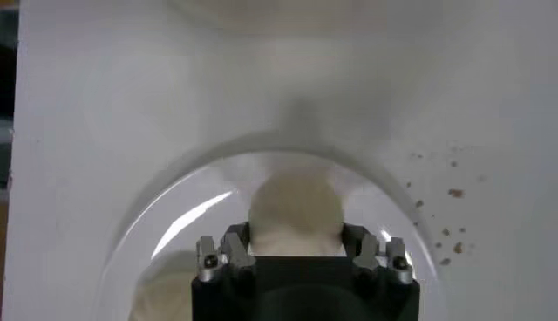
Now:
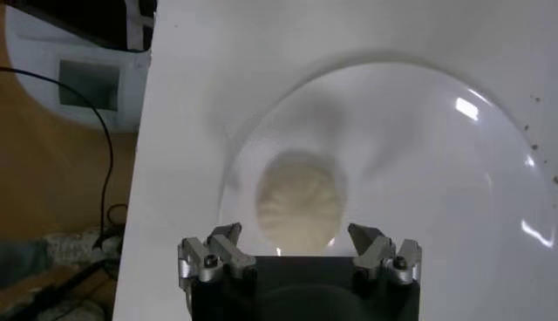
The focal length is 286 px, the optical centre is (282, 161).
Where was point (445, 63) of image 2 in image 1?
[307, 140]
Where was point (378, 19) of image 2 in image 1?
[236, 108]
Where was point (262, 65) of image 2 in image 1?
[128, 171]
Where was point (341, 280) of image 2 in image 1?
on the gripper
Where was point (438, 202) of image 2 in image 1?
hidden
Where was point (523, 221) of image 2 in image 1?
hidden
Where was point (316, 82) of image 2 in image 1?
[176, 185]
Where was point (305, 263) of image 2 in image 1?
on the gripper
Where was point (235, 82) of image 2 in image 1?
[103, 191]
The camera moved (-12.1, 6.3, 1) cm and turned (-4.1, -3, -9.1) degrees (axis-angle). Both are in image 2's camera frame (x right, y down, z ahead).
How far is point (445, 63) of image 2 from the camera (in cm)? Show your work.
Match in image 1: (307, 140)
Lens distortion: small
Without the rotation = (307, 140) rotated by (4.1, 3, 9.1) degrees = (327, 125)
Shift in x = 327 - 445 = -118 px
Pixels from centre = 327 - 282 = 45 px
Depth = (focal length * move right - pixels from centre * move ahead) / shift = (286 * (-12.1) - 45 * 1) / (-118) = (-3460.6 - 45) / (-118) = -3505.6 / (-118) = 29.7 cm
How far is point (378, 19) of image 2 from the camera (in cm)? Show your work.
Match in image 1: (236, 108)
Lens distortion: small
Without the rotation = (236, 108) rotated by (4.1, 3, 9.1) degrees = (261, 81)
Shift in x = 261 - 378 = -117 px
Pixels from centre = 261 - 282 = -21 px
Depth = (focal length * move right - pixels from centre * move ahead) / shift = (286 * (-12.1) - (-21) * 1) / (-117) = (-3460.6 - (-21)) / (-117) = -3439.6 / (-117) = 29.4 cm
